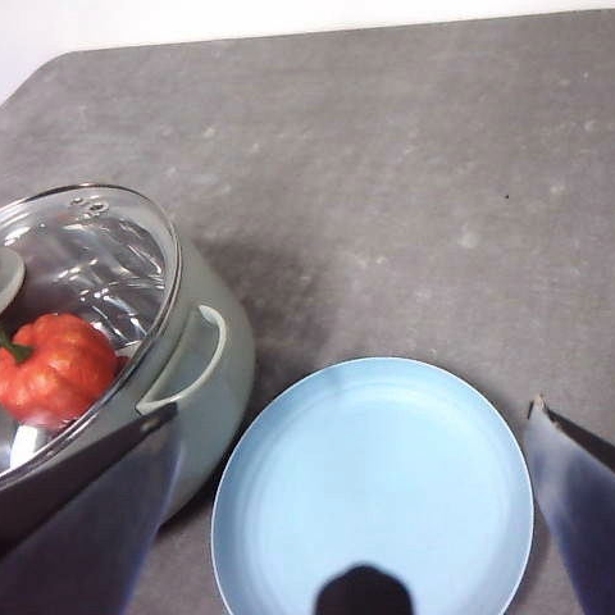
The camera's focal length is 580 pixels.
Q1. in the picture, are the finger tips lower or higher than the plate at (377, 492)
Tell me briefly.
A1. In the picture, the finger tips appear higher than the plate at (377, 492).

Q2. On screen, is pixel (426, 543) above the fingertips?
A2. No.

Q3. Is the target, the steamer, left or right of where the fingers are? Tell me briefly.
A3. Easy: left.

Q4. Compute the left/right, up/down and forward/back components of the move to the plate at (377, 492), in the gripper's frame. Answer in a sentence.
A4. The gripper should go 1.5 centimetres to the right, 17.7 centimetres down and 19.1 centimetres forward.

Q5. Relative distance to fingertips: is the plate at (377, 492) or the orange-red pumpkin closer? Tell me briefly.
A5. the plate

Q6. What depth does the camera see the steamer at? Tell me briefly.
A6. 31.7 centimetres.

